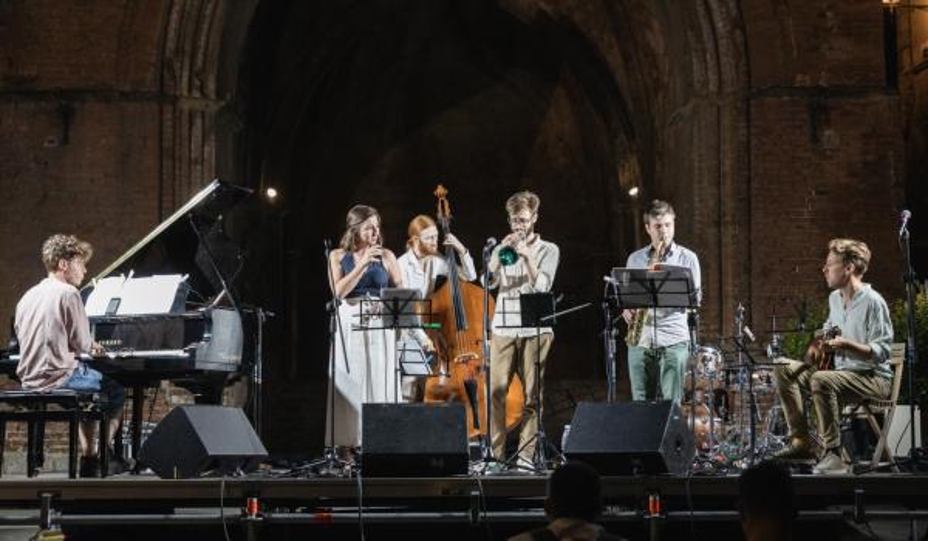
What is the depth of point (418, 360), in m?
10.492
